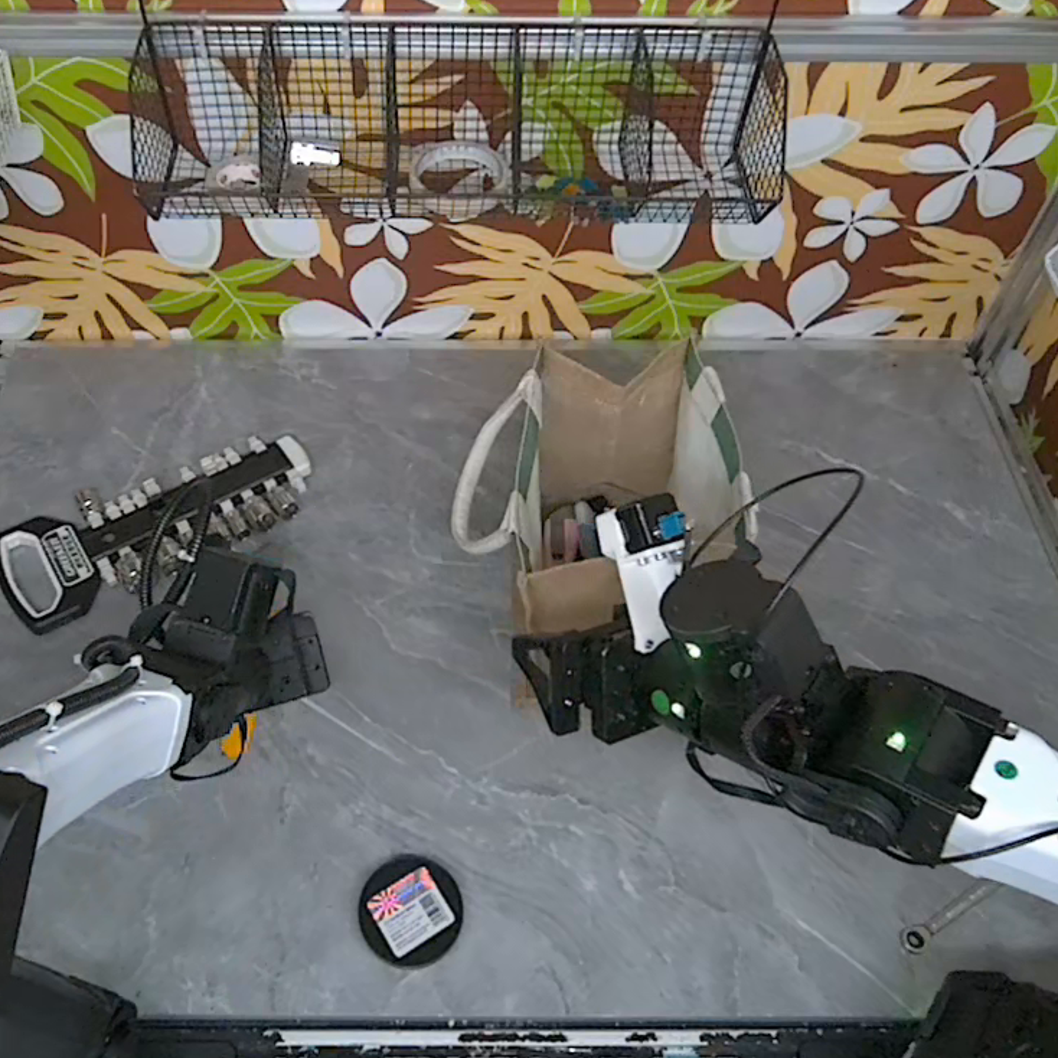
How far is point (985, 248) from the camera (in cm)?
115.8
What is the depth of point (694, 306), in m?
1.223
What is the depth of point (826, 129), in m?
1.039
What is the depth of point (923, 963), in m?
0.821
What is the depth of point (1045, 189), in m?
1.102
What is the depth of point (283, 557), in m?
1.044
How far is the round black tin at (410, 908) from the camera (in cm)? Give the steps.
Actual size ~ 8.2 cm
Edge pixels: (358, 908), (463, 908)
Size in the image = 463 - 358 = 105 px
Focal length ~ 1060 px
Depth = focal length * actual size / size in the image = 1060 * 8.2 / 105 = 82.8 cm
